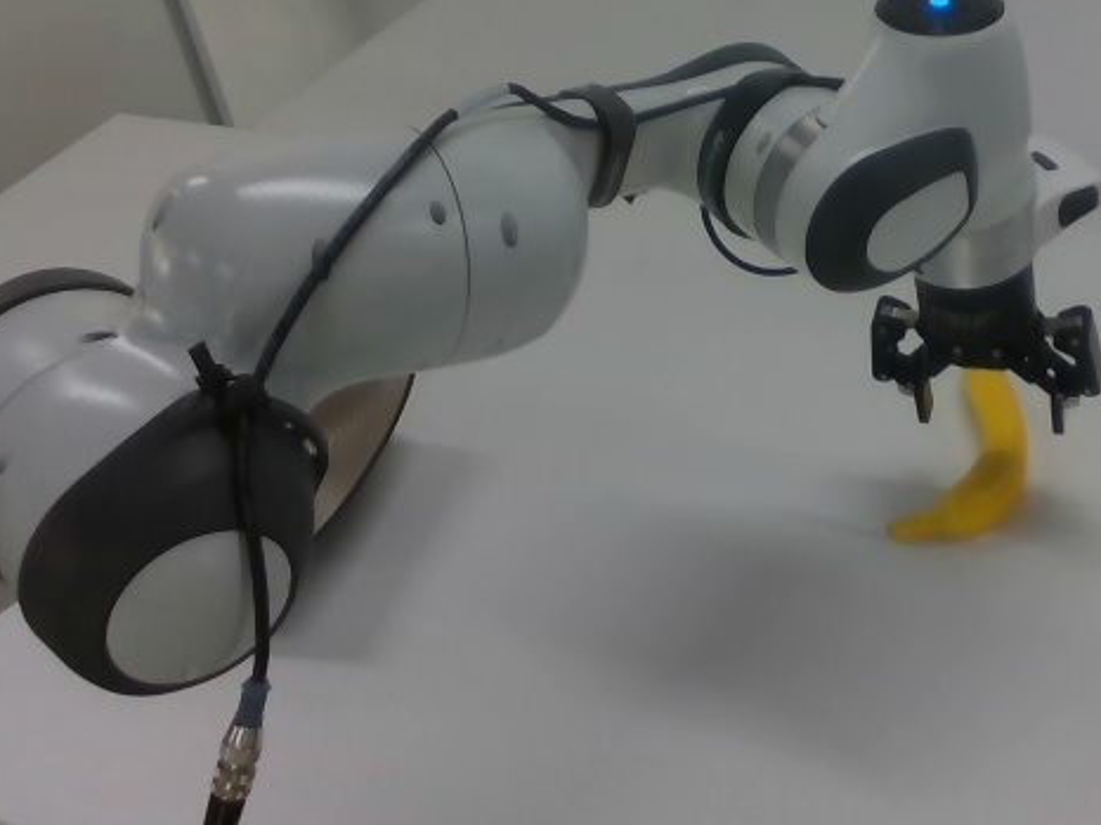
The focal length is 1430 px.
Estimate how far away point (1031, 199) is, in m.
0.831
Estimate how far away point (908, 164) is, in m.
0.741
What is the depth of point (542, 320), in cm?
63.1
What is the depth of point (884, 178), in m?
0.736
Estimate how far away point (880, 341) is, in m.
0.955
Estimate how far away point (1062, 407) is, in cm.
95.7
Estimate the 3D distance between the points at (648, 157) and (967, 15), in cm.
18.8
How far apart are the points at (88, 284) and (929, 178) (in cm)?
40.6
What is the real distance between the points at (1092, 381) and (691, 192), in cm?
30.0
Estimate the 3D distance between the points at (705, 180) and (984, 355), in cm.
24.8
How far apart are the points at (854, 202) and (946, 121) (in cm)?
7.1
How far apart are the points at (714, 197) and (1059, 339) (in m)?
0.261
